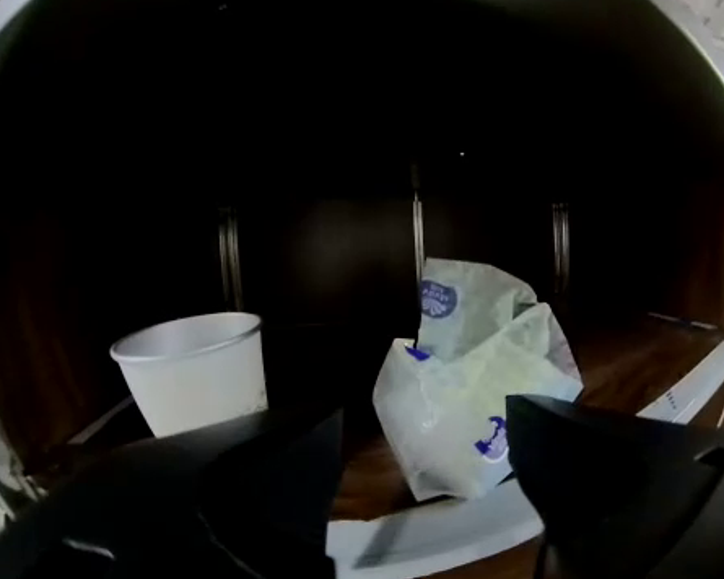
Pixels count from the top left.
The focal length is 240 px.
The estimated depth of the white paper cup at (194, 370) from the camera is 3.3 in.
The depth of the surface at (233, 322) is 5.2 in.
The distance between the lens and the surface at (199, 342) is 5.0 in.
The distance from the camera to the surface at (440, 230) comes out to 16.6 in.
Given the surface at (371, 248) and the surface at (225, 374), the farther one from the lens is the surface at (371, 248).
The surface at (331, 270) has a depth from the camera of 17.0 in.
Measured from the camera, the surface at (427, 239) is 16.7 in away.
